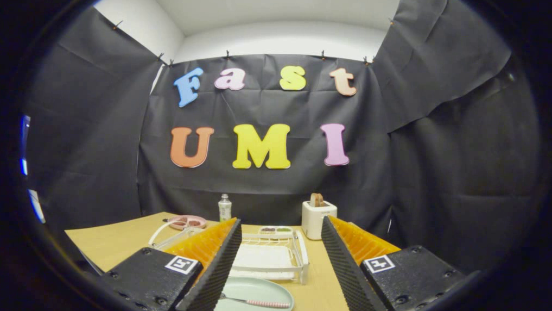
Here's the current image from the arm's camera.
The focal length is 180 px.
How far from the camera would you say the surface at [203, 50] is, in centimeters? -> 138.3 cm
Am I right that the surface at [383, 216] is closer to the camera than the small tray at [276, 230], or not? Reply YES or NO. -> NO
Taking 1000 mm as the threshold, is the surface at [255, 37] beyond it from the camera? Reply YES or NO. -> YES
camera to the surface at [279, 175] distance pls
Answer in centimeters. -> 102.5 cm
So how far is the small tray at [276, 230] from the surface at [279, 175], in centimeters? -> 38.5 cm
